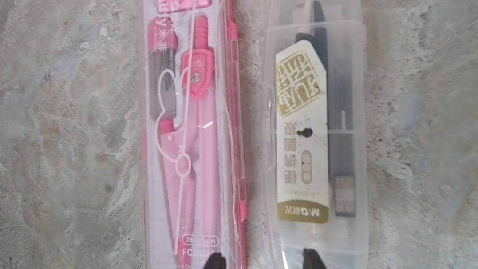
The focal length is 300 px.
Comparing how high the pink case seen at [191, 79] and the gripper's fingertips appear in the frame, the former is higher.
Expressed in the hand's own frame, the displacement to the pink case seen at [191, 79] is 4 cm to the left, 2 cm up and 8 cm forward.
